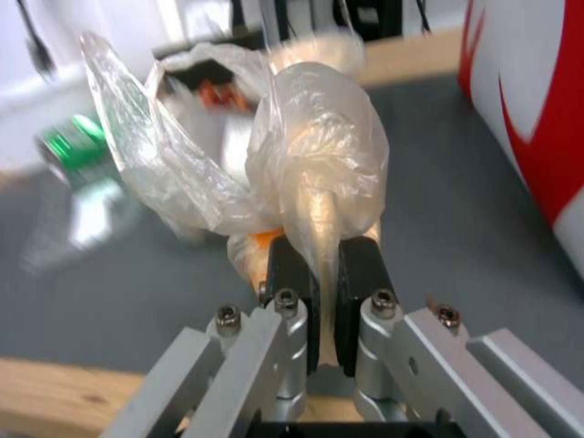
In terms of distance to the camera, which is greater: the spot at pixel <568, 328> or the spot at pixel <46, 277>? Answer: the spot at pixel <46, 277>
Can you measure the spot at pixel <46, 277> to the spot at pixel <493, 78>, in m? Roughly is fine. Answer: about 0.44 meters
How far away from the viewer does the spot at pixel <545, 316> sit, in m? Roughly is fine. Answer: about 0.15 meters
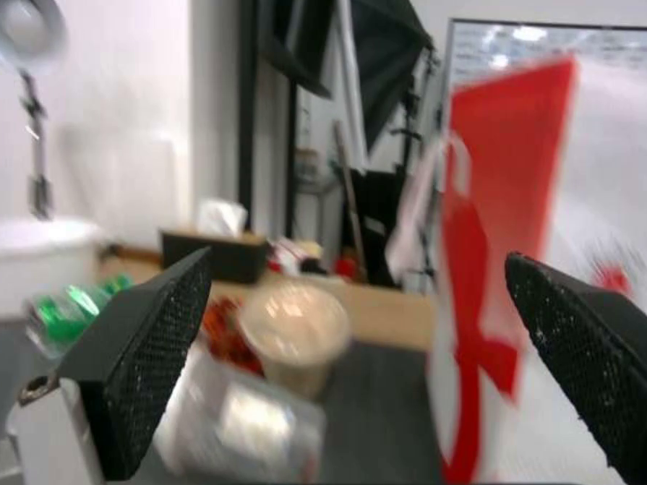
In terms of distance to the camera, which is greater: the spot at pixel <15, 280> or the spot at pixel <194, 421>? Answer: the spot at pixel <15, 280>
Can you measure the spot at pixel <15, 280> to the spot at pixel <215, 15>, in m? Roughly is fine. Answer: about 0.65 meters
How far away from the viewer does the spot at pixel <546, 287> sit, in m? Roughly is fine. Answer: about 0.10 meters
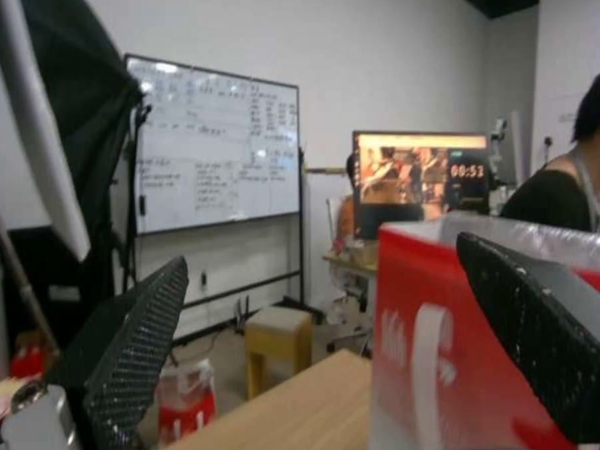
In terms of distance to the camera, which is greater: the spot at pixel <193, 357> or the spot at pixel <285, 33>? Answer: the spot at pixel <285, 33>
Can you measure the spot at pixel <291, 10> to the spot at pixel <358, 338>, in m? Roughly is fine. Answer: about 2.30 meters
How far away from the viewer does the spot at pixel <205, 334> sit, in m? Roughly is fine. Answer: about 2.75 meters
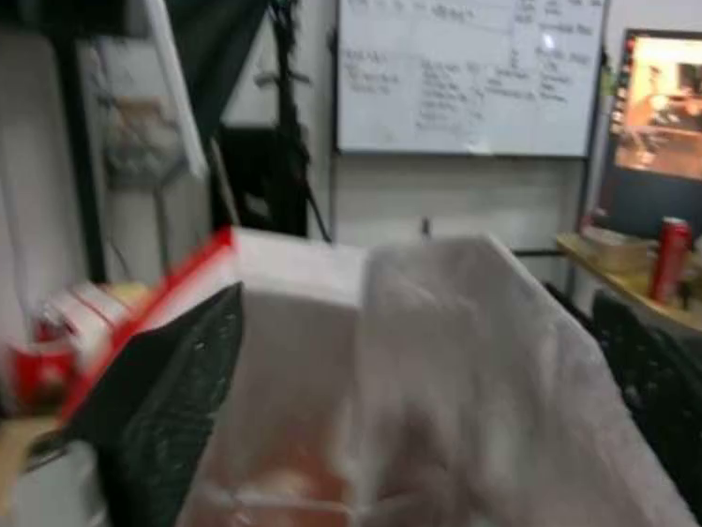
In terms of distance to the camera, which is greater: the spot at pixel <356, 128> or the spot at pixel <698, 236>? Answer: the spot at pixel <356, 128>
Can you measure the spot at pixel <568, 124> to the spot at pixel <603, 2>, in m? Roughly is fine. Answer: about 0.49 meters
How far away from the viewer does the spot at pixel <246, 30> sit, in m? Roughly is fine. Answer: about 1.17 meters
